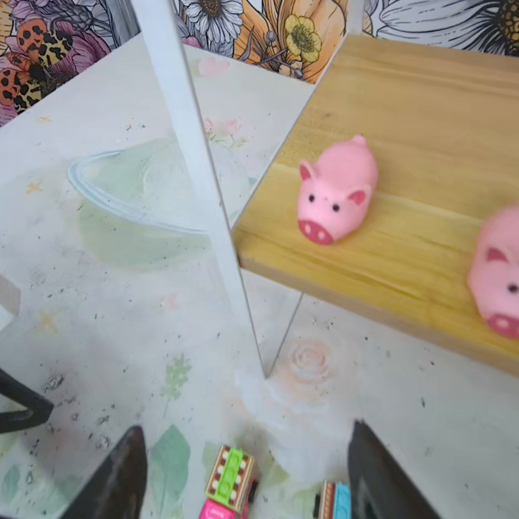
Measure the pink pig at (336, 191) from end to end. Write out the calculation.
True span ~ 3.8 cm
Edges: (298, 211), (377, 171)
Apparent span = sqrt((377 - 298)**2 + (211 - 171)**2) = 89 px
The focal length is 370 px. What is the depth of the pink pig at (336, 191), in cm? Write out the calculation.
Depth = focal length * true span / apparent span = 370 * 3.8 / 89 = 15.8 cm
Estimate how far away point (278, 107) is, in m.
0.50
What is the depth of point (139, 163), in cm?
46.7
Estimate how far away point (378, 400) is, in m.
0.28
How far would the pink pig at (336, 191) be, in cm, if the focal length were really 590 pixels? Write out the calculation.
Depth = focal length * true span / apparent span = 590 * 3.8 / 89 = 25.2 cm
